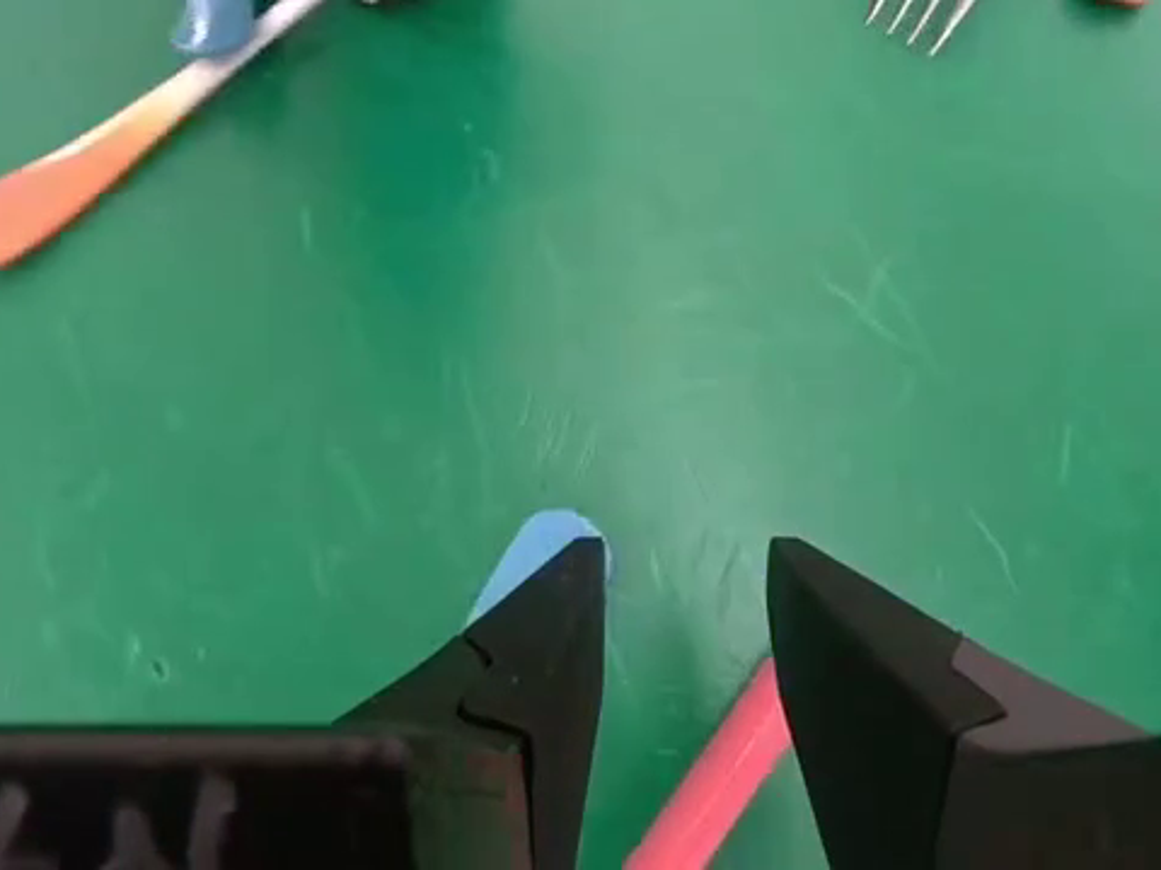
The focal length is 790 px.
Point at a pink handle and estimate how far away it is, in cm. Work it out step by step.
Position in the image: (751, 740)
Edge pixels: (694, 761), (750, 799)
Apparent size = √((750 − 694)² + (799 − 761)²) = 68 px
Actual size ≈ 1.2 cm
Distance = focal length × actual size / apparent size = 790 × 1.2 / 68 = 13.9 cm
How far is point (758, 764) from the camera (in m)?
0.14
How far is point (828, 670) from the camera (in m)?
0.08
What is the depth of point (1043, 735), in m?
0.06
